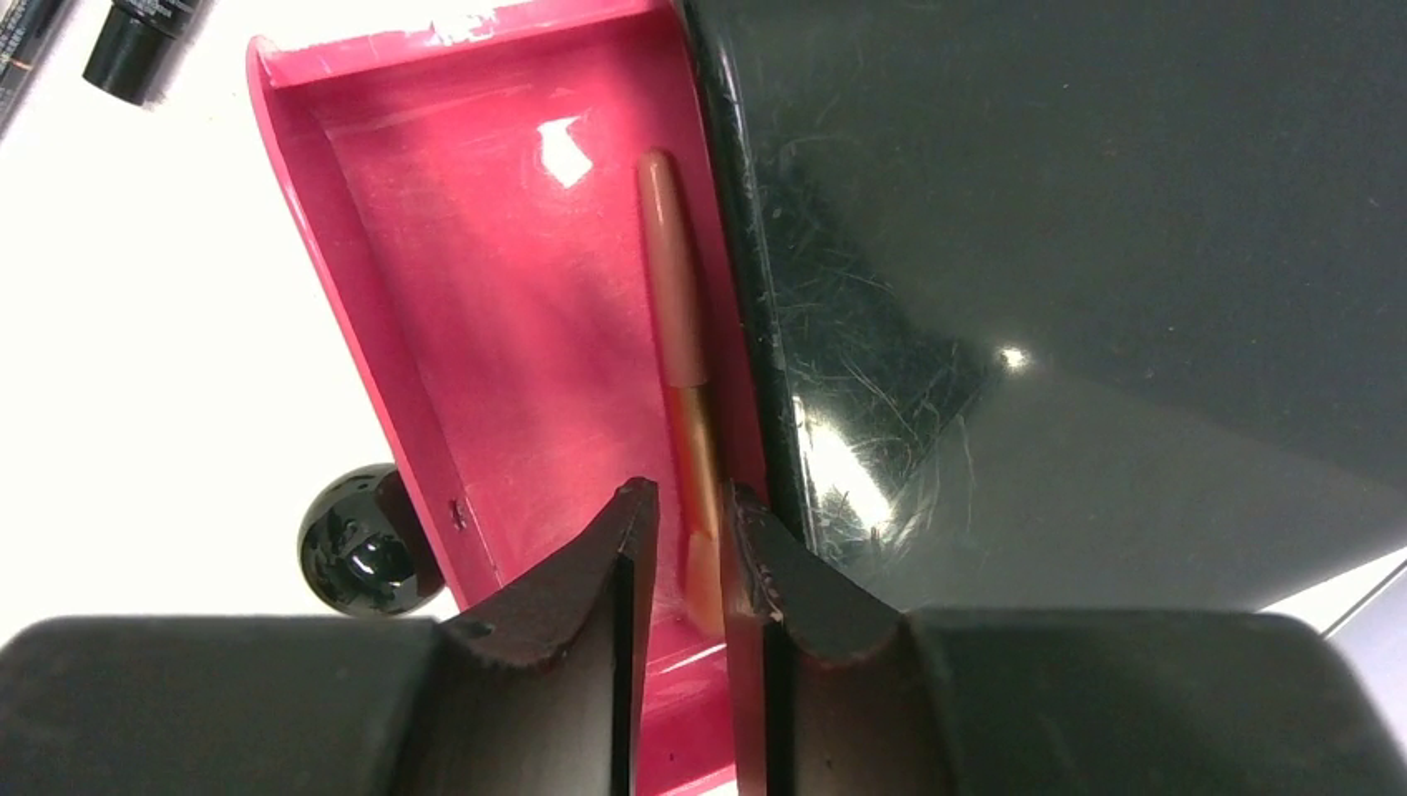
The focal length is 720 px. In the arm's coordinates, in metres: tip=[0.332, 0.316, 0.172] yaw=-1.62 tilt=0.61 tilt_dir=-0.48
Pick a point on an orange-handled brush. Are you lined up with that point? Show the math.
Orange-handled brush: at (677, 317)
Spot straight below the gripper: (658, 446)
Gap right in the image: about 0.003 m
Gap up in the image: about 0.032 m
Image right, in the arm's axes = (cos(yaw), sin(yaw)) = (cos(-1.62), sin(-1.62)) = (-0.049, -0.999)
Image up, in the arm's axes = (-sin(yaw), cos(yaw)) = (0.999, -0.049)
Move = gap right * image right + gap up * image up = 0.003 * (-0.049, -0.999) + 0.032 * (0.999, -0.049) = (0.032, -0.005) m
New position = tip + move = (0.332, 0.316) + (0.032, -0.005) = (0.364, 0.311) m
Length of the move = sqrt(0.032^2 + (-0.005)^2) = 0.032 m
Lined up (within 0.02 m)? 0.032 >= 0.02, so no
